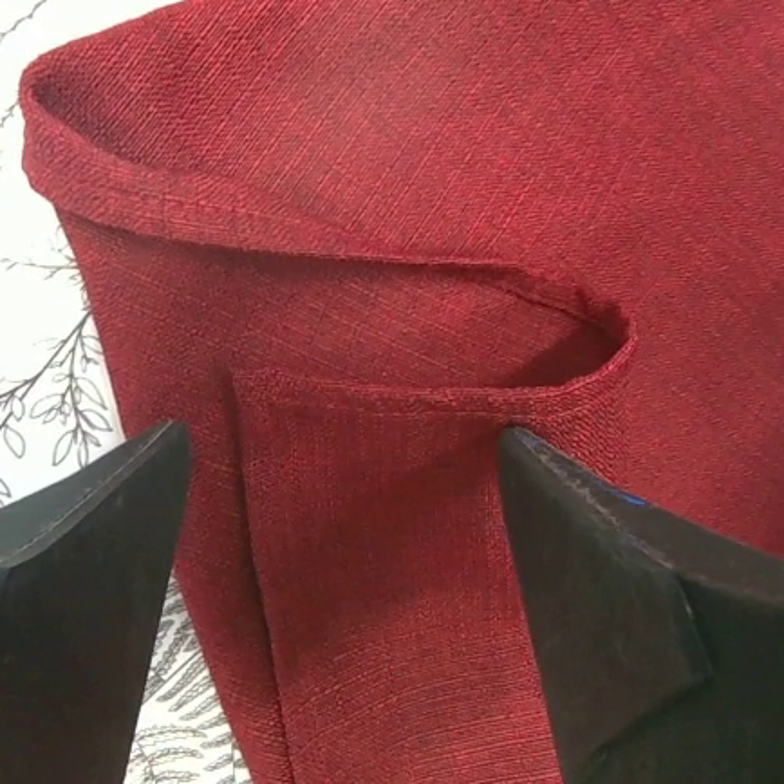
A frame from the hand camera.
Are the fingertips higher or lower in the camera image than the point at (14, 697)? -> Higher
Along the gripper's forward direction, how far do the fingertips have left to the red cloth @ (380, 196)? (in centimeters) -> 5.2
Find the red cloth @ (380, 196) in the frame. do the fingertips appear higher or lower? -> Lower
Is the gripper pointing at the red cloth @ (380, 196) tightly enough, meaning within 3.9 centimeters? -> Yes
